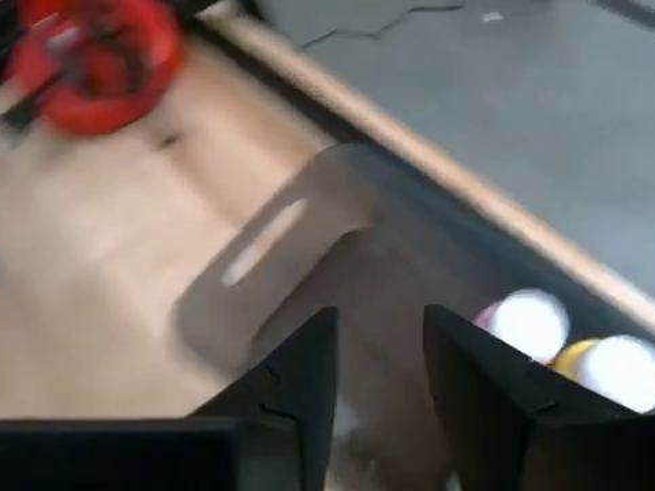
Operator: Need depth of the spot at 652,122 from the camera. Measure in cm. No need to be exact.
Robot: It's about 119 cm away.
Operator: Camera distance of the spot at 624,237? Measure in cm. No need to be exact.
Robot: Depth: 108 cm.
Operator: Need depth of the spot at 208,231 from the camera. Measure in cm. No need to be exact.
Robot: Roughly 33 cm.
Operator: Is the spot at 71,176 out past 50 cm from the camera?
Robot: no
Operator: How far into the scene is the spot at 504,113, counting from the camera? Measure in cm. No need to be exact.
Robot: 128 cm.
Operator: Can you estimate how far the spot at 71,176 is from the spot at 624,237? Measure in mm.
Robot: My estimate is 1197 mm.
